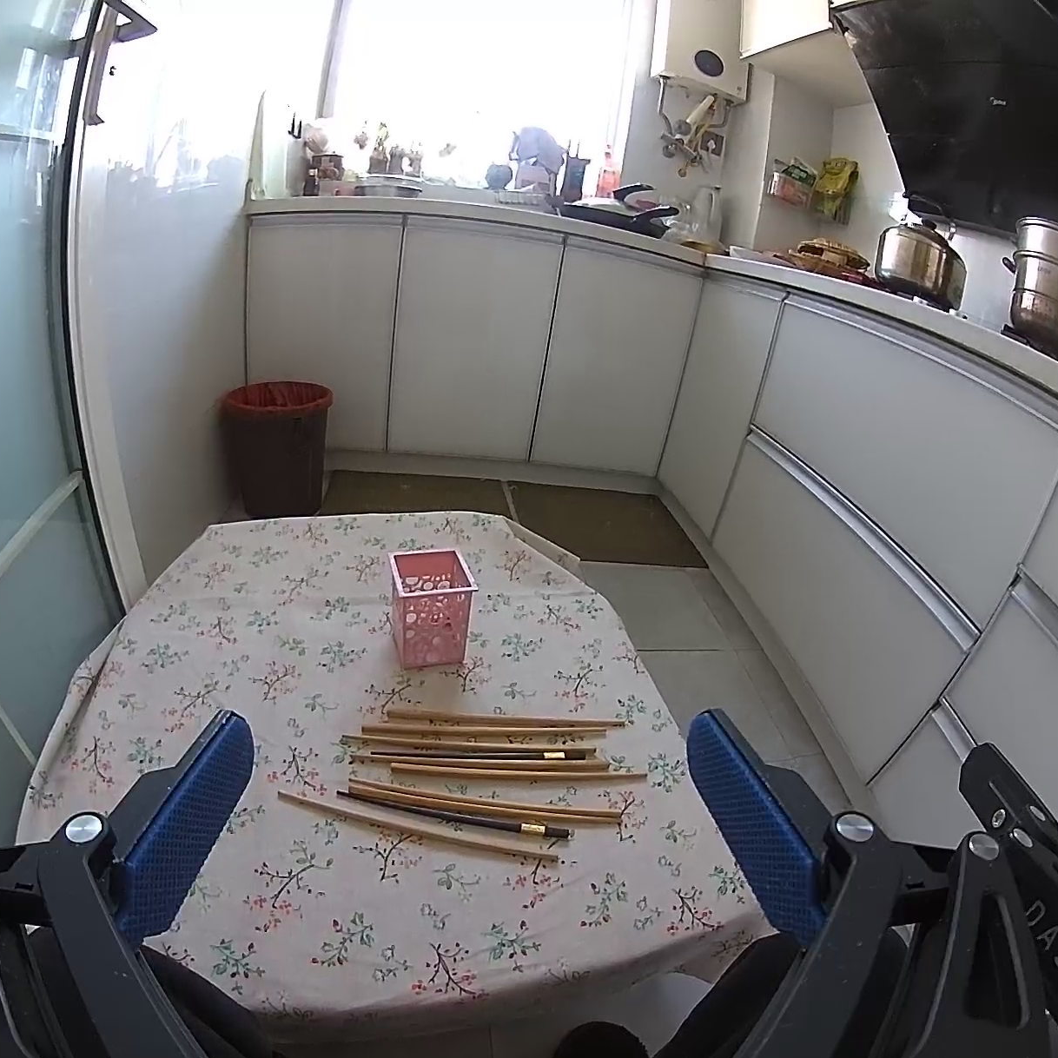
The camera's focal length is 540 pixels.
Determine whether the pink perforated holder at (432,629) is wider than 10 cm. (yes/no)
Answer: no
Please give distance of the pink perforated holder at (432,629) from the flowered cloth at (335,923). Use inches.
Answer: 11.9 in
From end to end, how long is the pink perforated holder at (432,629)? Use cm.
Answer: 12.2 cm
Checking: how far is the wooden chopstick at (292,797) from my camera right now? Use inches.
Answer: 16.1 in
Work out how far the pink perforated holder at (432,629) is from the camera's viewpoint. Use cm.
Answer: 54.0 cm
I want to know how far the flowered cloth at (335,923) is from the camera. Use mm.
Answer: 324 mm
